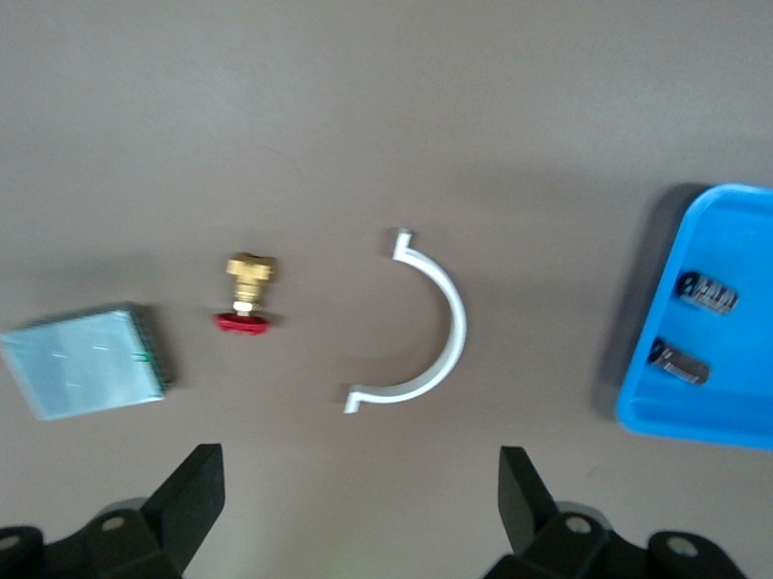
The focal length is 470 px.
Moving forward 660 mm along where it's aimed, does the hand stay short of the greenish board at (85,363)?
A) No
B) Yes

A

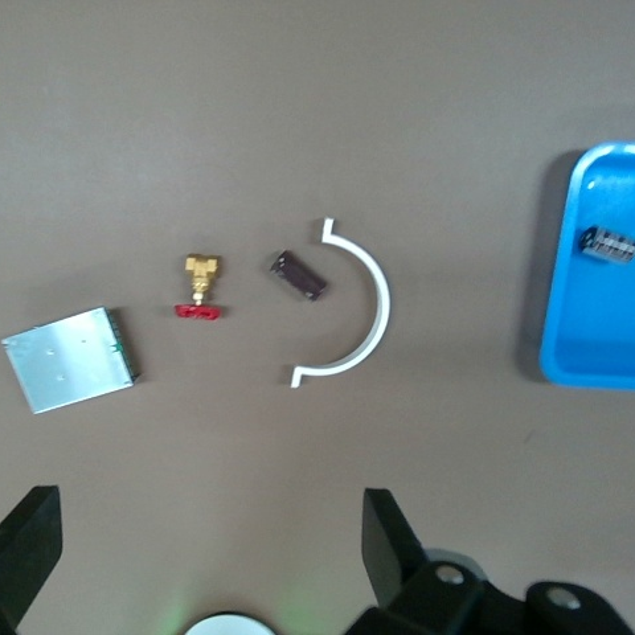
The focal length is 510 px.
Moving forward 200 mm along where it's aimed, does the hand stay short of the capacitor at (298,275)?
A) Yes
B) No

A

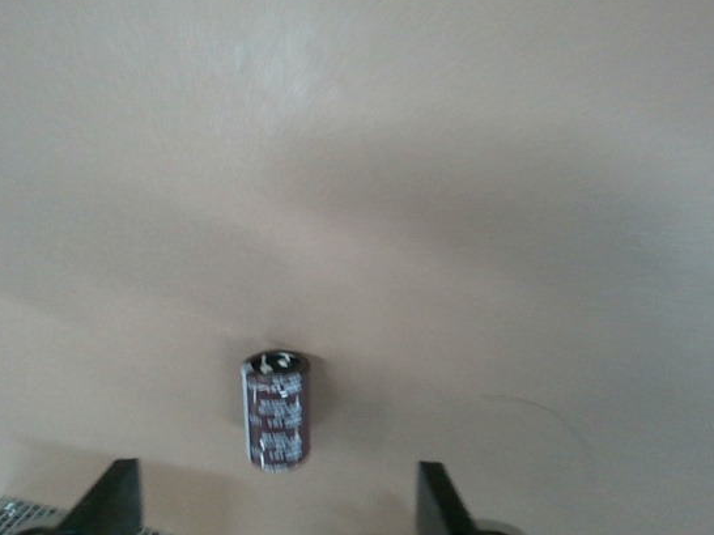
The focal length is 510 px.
Moving forward 30 mm along where it's aimed, does the hand stay short of the dark capacitor at (276,410)?
A) Yes
B) No

A

